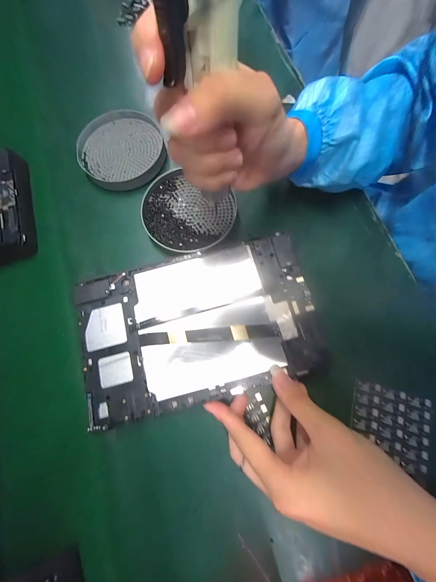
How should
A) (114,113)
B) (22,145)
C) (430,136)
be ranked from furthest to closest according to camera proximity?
1. (22,145)
2. (114,113)
3. (430,136)

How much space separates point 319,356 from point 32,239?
1.213 feet

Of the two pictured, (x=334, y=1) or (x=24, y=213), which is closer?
(x=24, y=213)

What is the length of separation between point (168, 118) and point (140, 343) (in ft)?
0.624

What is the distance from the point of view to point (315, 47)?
54.9 cm

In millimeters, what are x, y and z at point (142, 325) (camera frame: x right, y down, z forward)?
(-77, 36, 227)

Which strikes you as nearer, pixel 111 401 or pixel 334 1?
pixel 111 401

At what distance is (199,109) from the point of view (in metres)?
0.125

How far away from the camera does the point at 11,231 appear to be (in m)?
0.271

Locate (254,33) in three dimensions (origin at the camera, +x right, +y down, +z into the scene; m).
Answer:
(0.071, -0.503, 0.431)

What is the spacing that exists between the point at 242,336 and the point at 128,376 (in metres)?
0.121

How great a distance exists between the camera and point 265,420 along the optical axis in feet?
0.754

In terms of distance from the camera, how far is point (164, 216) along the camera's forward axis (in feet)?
0.912

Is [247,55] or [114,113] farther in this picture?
[247,55]

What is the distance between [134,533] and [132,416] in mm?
170

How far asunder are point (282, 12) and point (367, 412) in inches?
29.70

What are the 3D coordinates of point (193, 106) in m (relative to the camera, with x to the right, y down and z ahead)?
(-0.014, -0.105, 0.125)

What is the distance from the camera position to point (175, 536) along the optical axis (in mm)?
265

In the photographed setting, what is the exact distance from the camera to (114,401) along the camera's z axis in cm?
21.7

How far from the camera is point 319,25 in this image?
1.683 ft

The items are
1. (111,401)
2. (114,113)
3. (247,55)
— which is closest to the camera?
(111,401)

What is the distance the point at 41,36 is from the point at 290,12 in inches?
19.75

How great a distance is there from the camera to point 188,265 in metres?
0.250
